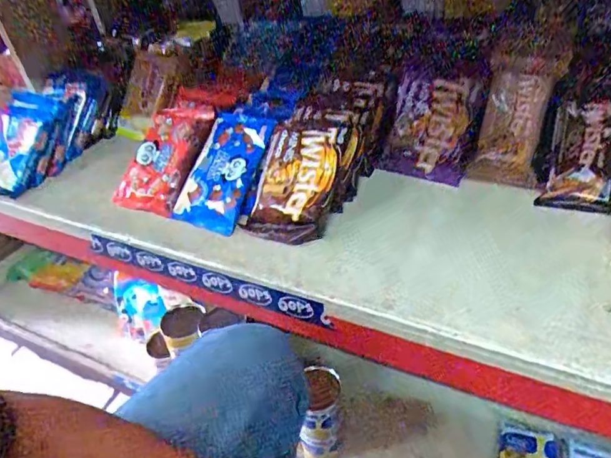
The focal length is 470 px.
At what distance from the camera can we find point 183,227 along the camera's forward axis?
53.6cm

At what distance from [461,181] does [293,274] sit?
0.762 feet

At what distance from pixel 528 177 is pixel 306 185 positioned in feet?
0.812

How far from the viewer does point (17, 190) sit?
65.3 centimetres

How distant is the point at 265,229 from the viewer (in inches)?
20.05

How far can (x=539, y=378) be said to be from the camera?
36.5 cm

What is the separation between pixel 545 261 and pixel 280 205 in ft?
0.893

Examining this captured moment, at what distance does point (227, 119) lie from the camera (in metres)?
0.573

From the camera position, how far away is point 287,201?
505 millimetres

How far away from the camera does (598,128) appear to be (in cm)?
49.1

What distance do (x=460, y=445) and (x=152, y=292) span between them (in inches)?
25.26

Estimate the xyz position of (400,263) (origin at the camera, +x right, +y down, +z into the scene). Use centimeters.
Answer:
(9.4, 3.4, 46.4)

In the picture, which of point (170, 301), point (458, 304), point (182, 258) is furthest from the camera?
point (170, 301)

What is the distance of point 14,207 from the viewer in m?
0.598

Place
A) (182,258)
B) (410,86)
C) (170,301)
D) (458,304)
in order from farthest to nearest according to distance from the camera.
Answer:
1. (170,301)
2. (410,86)
3. (182,258)
4. (458,304)

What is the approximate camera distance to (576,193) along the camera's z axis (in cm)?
49.5

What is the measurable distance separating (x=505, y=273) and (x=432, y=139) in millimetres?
178

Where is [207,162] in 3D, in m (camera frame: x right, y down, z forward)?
(-0.116, -0.079, 0.555)

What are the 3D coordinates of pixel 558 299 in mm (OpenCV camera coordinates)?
(225, 63, 416)

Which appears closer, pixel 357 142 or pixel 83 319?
pixel 357 142

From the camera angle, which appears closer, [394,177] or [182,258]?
[182,258]

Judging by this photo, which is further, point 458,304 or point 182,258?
point 182,258

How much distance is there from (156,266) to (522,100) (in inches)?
17.70
